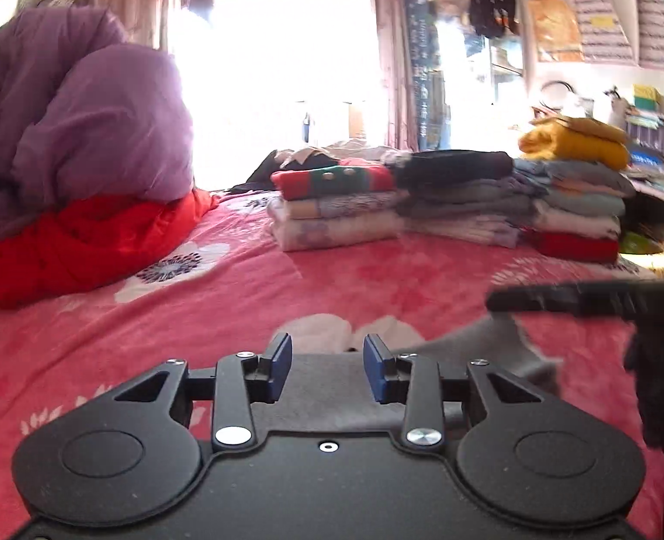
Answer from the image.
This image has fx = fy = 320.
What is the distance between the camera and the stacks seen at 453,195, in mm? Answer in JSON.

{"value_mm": 509}

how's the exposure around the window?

blown out, almost pure white

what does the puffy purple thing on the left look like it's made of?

it looks like it's made of soft, padded fabric.

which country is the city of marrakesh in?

marrakesh is in morocco.

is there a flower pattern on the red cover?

yes, there is

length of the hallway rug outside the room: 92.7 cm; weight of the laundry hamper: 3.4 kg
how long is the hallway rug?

the hallway rug is 92.7 cm long.

